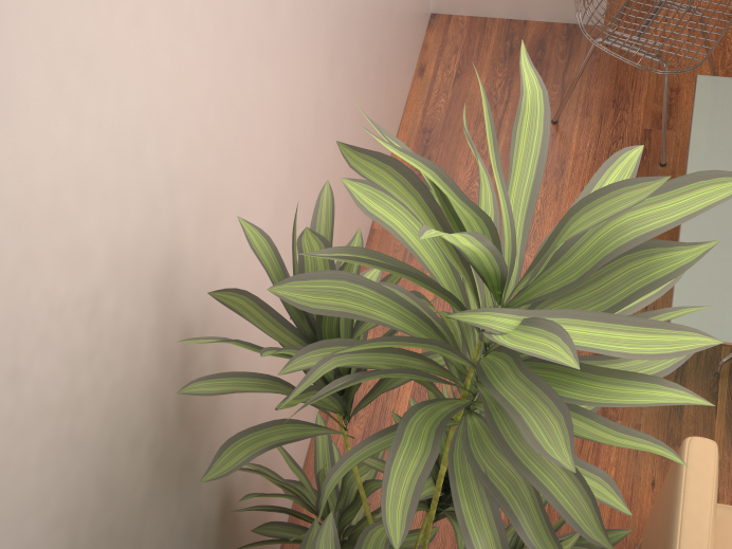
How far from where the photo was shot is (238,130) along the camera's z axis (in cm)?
212

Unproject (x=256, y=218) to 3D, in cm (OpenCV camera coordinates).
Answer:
(-27, -14, 230)

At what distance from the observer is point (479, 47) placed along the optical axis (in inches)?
154

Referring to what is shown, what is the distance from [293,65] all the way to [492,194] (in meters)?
1.19

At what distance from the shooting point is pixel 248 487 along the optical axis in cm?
249

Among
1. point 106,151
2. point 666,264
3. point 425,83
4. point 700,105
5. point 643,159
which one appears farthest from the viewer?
point 425,83

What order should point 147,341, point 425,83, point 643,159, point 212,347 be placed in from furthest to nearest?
point 425,83
point 643,159
point 212,347
point 147,341

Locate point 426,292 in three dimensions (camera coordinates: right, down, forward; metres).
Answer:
(0.21, 0.07, 3.31)

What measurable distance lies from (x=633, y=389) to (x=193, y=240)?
1.08m

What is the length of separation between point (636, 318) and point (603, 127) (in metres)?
2.60

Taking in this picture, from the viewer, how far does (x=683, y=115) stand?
3.60m

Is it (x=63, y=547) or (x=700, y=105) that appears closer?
(x=63, y=547)

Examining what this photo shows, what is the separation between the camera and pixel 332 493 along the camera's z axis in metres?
2.31

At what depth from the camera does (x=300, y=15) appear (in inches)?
96.0

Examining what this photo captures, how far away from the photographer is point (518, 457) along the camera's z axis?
1242mm

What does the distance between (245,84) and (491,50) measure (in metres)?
1.99

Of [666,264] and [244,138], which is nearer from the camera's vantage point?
[666,264]

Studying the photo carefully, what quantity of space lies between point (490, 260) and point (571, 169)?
8.16ft

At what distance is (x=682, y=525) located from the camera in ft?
6.50

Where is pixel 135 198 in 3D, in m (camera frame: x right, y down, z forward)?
(-0.41, -0.13, 1.69)

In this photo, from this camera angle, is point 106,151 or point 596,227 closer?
point 596,227

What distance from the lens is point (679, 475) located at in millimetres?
2057

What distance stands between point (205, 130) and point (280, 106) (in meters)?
0.46
